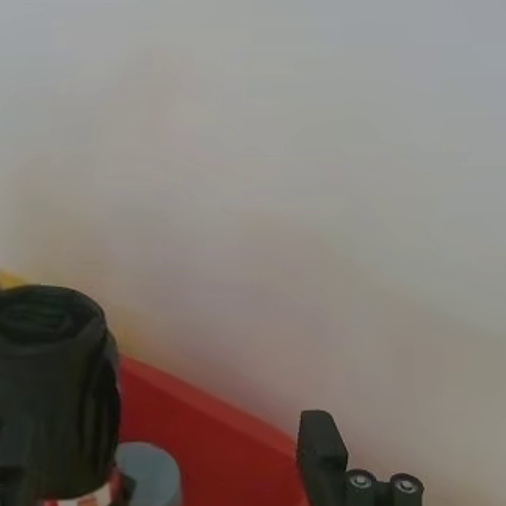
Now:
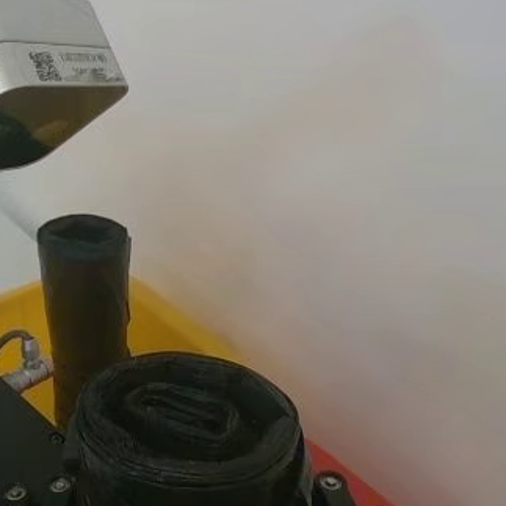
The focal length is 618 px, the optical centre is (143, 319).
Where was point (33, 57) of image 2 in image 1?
out of view
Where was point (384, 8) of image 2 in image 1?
[143, 33]
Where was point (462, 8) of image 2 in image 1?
[191, 30]
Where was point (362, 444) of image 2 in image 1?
[207, 367]
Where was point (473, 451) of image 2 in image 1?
[275, 349]
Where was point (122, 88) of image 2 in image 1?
out of view
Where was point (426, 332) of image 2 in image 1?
[226, 267]
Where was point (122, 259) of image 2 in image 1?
out of view
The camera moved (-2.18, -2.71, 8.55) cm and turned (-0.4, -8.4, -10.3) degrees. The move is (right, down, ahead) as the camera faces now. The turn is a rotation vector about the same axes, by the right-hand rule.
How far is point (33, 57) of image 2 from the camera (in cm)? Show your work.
Match in image 1: out of view, so can't triangulate
Estimated depth ≈ 11.9 cm
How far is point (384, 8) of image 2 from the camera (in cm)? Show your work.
Match in image 1: (143, 33)
Lens distortion: small
Without the rotation = (143, 33) rotated by (0.4, 8.4, 10.3) degrees = (287, 36)
Shift in x = 287 − 384 = -97 px
Pixels from centre = 287 − 143 = 144 px
Depth = (focal length × move right − pixels from centre × move ahead) / shift = (618 × (-2.18) − 144 × 8.55) / (-97) = (-1347.24 − 1231.2) / (-97) = -2578.44 / (-97) = 26.6 cm
